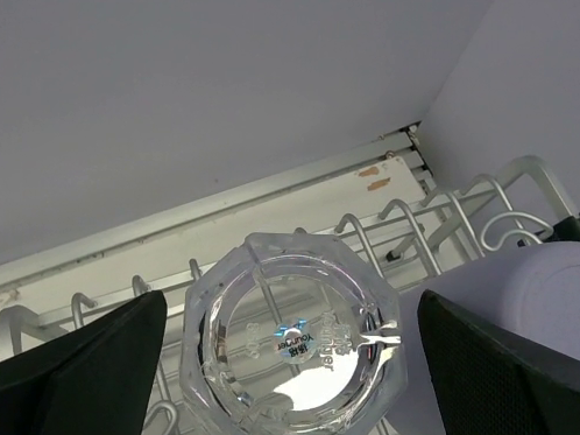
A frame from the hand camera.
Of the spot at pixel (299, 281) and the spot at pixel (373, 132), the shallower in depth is the spot at pixel (299, 281).
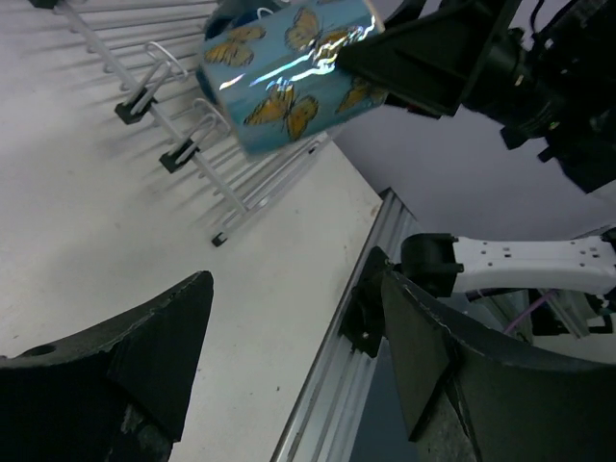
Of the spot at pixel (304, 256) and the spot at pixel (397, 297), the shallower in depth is the spot at pixel (397, 297).
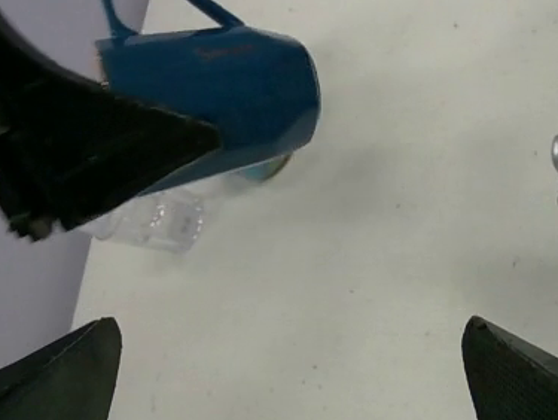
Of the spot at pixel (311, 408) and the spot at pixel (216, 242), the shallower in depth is the spot at pixel (311, 408).
